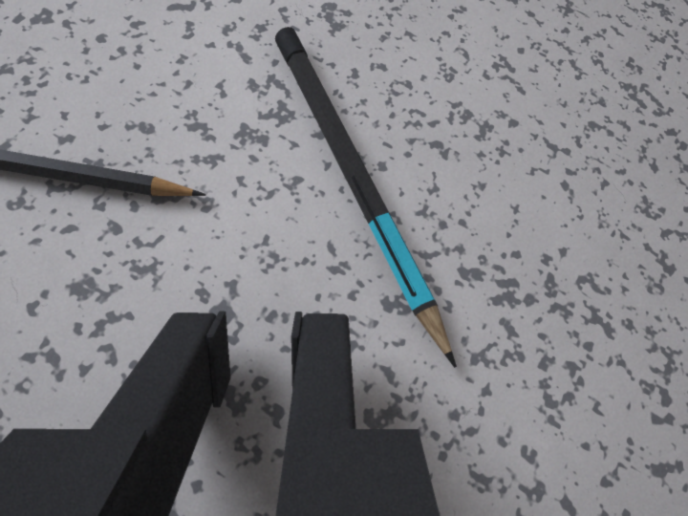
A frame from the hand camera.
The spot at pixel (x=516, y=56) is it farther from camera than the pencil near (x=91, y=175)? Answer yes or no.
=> yes
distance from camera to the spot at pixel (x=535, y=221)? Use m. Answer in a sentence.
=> From the viewpoint of this photo, the spot at pixel (x=535, y=221) is 0.184 metres away.
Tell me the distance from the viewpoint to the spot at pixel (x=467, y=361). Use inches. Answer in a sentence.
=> In this image, the depth of the spot at pixel (x=467, y=361) is roughly 6.2 inches.
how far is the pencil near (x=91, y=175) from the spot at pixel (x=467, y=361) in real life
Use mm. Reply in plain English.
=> Straight-line distance, the spot at pixel (x=467, y=361) to the pencil near (x=91, y=175): 139 millimetres.
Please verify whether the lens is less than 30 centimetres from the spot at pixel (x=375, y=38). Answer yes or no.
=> yes
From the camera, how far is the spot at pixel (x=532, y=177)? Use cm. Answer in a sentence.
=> In this image, the depth of the spot at pixel (x=532, y=177) is roughly 19.2 centimetres.
